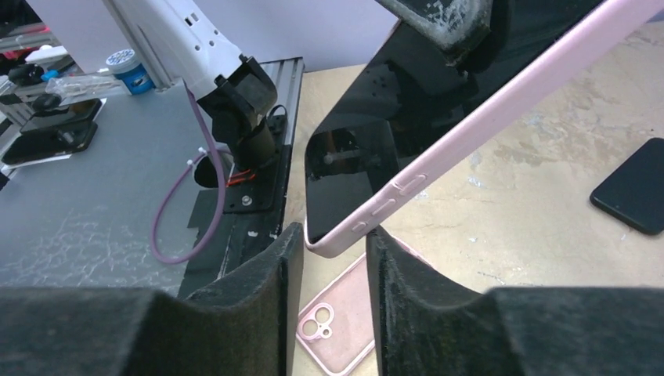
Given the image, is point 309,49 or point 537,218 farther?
point 309,49

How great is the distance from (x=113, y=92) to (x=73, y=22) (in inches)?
9.53

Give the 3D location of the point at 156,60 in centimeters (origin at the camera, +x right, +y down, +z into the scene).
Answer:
(-36.2, -26.4, 66.9)

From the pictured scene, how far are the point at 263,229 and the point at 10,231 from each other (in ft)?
1.32

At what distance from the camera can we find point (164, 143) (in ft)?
1.91

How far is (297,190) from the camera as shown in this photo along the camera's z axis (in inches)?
18.57

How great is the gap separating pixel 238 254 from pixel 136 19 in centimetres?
28.3

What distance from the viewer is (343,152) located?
14.8cm

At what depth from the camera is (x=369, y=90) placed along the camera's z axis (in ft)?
0.47

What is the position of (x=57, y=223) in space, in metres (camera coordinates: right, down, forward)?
(-0.418, 0.045, 0.499)

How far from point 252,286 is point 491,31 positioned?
95 millimetres

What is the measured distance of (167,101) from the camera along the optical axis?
2.204 feet

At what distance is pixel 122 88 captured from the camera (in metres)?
0.72

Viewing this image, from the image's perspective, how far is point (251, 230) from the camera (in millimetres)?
434

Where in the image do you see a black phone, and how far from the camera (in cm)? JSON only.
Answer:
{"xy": [633, 188], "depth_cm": 37.6}

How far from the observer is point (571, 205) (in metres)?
0.39

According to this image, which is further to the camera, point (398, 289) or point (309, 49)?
point (309, 49)

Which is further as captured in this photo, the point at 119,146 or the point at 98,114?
the point at 98,114
